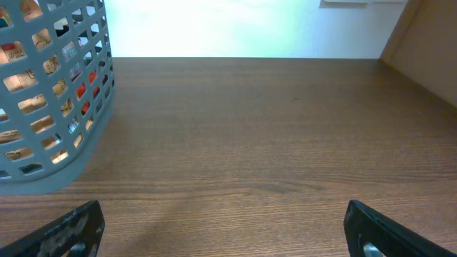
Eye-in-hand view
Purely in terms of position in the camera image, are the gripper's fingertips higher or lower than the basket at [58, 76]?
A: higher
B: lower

B

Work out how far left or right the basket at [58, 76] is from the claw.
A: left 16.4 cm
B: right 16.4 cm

A

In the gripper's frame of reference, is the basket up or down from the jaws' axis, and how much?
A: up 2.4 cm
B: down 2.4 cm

A

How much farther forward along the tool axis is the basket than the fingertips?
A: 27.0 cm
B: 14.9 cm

B

